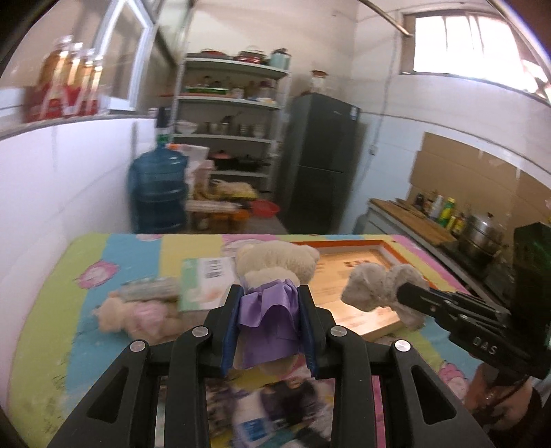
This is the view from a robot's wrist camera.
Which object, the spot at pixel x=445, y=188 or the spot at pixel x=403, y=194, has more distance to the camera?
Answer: spot at pixel x=403, y=194
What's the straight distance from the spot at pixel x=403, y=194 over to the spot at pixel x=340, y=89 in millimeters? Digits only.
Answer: 1537
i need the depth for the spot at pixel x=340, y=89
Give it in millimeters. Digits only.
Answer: 2045
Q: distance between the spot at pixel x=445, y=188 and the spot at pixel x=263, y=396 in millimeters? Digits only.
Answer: 1675
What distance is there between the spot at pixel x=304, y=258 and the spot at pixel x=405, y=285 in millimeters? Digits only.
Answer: 92
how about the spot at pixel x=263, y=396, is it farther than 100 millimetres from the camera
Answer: Yes
